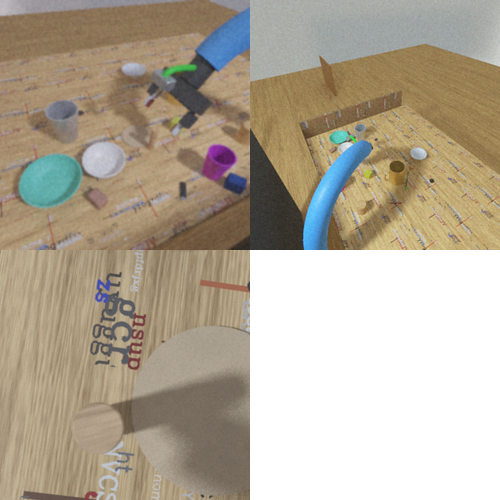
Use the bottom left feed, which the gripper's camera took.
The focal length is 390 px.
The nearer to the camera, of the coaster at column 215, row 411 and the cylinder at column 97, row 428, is the cylinder.
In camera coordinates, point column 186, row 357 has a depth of 0.214 metres.
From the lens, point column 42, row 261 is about 0.221 metres away.
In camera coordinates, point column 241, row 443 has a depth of 0.210 metres.
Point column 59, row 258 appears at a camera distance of 0.222 metres.
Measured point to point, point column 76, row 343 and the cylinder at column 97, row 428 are 0.093 metres apart.
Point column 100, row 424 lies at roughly 0.133 metres from the camera.
